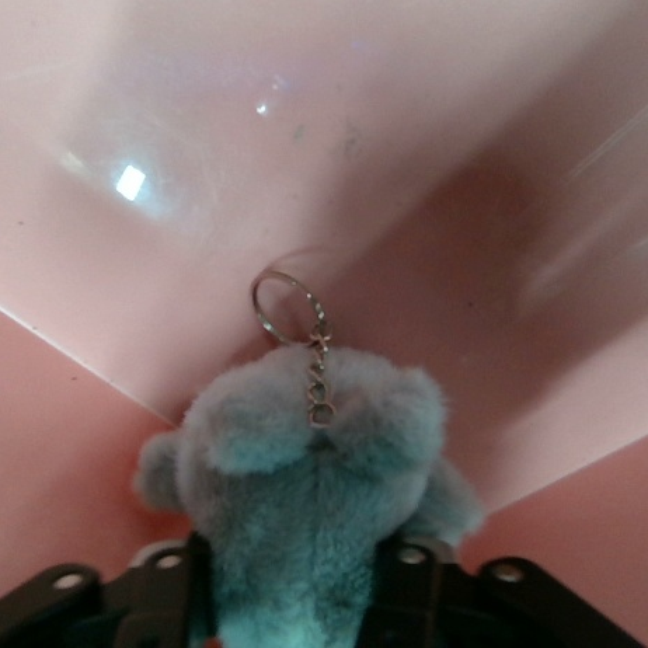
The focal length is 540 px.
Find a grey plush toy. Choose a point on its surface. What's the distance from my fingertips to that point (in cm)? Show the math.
Where the fingertips would meet: at (302, 511), depth ≈ 16.4 cm
Grey plush toy: at (293, 501), depth ≈ 11.8 cm
Ahead = object depth − fingertip depth = 11.8 − 16.4 = -4.6 cm
Right of the fingertips ≈ 0.1 cm
Down from the fingertips ≈ -1.9 cm
Straight-line distance = √(ahead² + right² + down²) = √((-4.6)² + 0.1² + (-1.9)²) = 5.0 cm
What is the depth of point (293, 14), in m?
0.114
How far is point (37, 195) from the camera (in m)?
0.144
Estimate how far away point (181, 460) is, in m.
0.132
